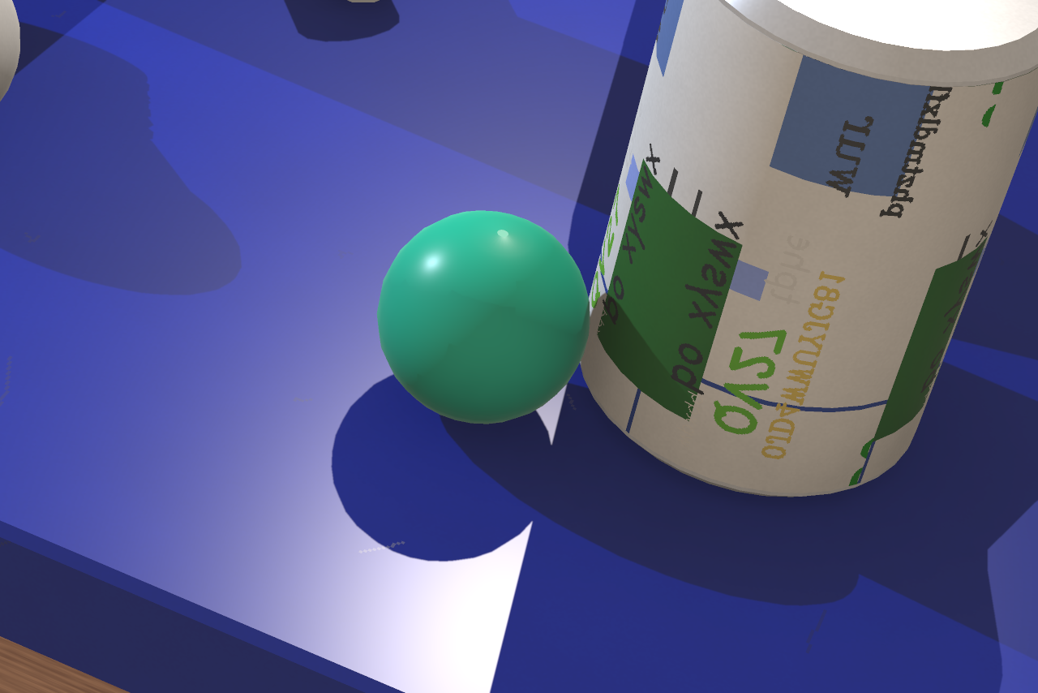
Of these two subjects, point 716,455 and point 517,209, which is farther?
point 517,209

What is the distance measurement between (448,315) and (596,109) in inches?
5.42

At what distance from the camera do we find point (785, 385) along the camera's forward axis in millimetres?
501

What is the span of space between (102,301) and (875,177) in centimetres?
16.6

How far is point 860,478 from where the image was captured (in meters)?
0.525

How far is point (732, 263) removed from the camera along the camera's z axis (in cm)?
48.7

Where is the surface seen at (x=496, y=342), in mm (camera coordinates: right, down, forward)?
(-4, -1, 497)

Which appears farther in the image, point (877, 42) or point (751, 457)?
point (751, 457)

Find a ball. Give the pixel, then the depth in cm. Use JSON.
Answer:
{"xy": [483, 316], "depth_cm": 49.6}

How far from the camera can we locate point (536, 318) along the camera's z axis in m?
0.499

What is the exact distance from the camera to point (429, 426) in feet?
1.713

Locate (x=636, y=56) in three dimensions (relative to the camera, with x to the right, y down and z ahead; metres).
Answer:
(0.029, -0.072, 0.643)

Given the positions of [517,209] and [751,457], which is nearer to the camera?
[751,457]

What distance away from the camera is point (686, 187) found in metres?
0.487

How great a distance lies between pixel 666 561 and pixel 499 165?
0.423ft

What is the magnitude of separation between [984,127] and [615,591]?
0.113 meters

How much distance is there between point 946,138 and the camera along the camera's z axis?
46.6cm

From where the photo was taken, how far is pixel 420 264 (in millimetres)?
503
